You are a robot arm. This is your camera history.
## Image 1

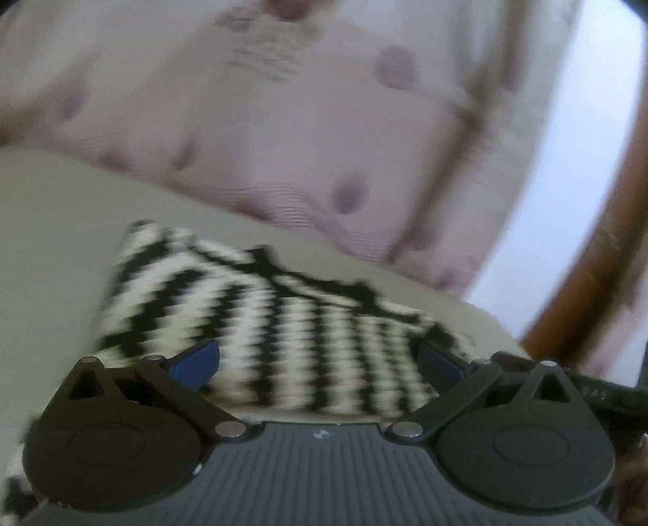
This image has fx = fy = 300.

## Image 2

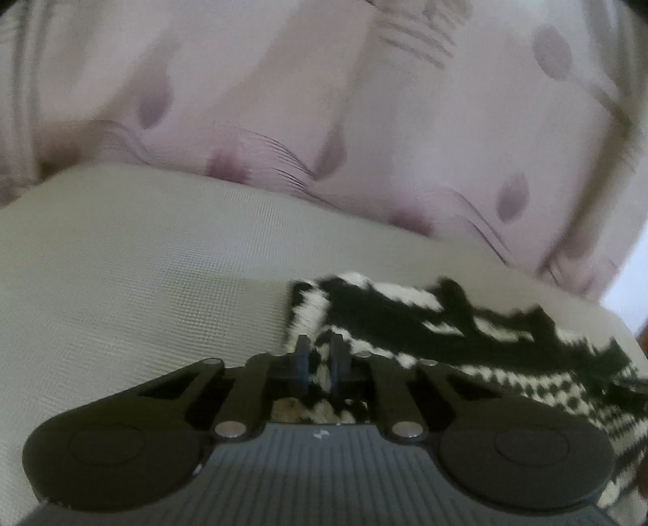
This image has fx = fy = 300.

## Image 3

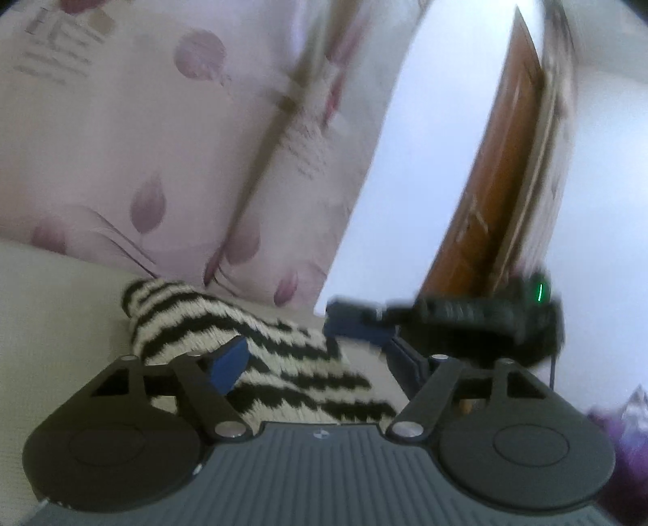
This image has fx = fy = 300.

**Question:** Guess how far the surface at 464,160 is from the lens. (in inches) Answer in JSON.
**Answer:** {"result_in": 31.0}

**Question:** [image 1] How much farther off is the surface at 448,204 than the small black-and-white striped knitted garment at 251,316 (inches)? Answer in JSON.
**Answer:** {"result_in": 9.0}

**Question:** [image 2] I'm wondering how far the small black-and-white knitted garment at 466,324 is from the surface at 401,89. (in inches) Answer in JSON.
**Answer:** {"result_in": 9.9}

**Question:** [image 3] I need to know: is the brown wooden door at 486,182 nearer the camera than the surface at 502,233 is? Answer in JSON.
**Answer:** {"result": true}

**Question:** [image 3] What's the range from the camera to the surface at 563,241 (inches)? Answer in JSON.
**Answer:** {"result_in": 43.2}

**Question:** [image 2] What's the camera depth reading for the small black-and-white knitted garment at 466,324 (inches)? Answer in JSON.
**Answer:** {"result_in": 9.7}

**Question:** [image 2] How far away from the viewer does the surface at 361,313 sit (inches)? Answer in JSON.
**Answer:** {"result_in": 7.9}

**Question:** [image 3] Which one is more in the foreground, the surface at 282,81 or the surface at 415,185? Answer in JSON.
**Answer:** {"result": "surface at 282,81"}

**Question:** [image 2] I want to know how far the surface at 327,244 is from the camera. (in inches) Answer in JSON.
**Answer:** {"result_in": 11.8}

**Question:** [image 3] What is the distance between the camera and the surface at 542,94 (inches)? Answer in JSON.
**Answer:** {"result_in": 38.5}

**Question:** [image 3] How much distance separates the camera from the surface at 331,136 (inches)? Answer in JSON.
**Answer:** {"result_in": 19.1}

